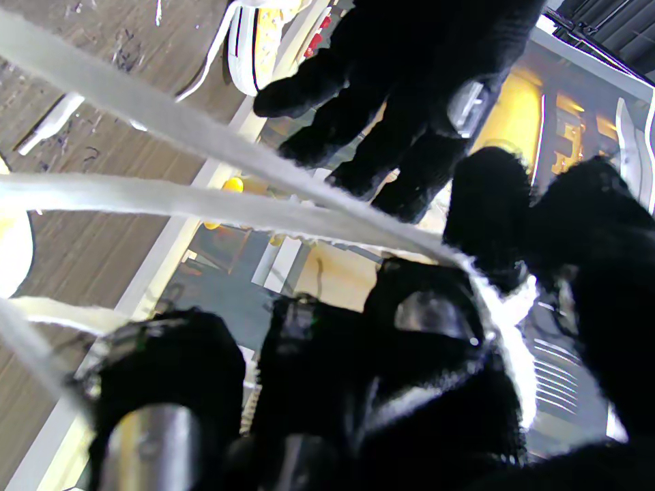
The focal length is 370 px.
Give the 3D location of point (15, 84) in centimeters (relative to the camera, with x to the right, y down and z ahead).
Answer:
(-15.6, -8.1, 18.6)

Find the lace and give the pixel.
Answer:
(183,197)

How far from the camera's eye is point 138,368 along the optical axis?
64 mm

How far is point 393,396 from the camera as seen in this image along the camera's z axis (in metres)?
0.07

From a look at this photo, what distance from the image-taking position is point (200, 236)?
51.6 cm

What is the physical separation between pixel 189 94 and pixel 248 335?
30.2 cm

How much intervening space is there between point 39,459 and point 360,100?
1.630ft

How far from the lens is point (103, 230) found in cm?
35.2

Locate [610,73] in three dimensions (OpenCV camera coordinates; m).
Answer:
(0.588, -0.358, 0.768)

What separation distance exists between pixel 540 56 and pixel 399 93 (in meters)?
0.74

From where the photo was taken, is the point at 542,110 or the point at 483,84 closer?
the point at 483,84

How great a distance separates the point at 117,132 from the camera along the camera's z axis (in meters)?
0.30

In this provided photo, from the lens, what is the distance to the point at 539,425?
647mm

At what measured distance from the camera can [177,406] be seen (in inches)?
2.40

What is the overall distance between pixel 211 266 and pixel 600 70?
85.8 centimetres

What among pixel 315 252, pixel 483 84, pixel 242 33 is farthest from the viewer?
pixel 315 252

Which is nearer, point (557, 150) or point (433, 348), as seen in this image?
point (433, 348)

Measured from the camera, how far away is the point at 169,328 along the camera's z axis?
0.229 feet
